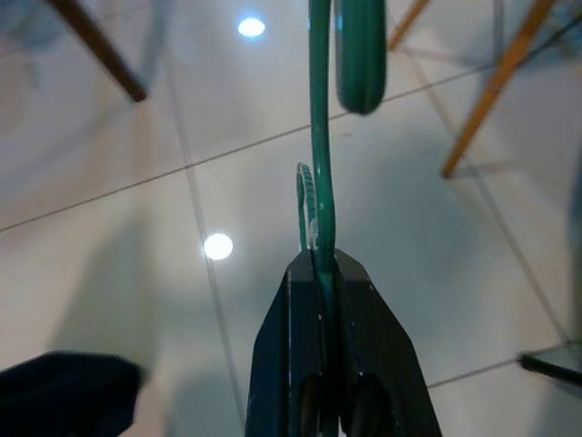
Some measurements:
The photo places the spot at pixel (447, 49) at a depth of 91.4 centimetres.
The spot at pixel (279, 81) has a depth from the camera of 91.6 centimetres.
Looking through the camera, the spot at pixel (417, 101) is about 87.9 centimetres away.
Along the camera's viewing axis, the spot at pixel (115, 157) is 86.9 centimetres out.
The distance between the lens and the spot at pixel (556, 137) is 85.1 centimetres.
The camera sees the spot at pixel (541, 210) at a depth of 81.6 centimetres.
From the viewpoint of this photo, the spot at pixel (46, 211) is 84.6 centimetres away.
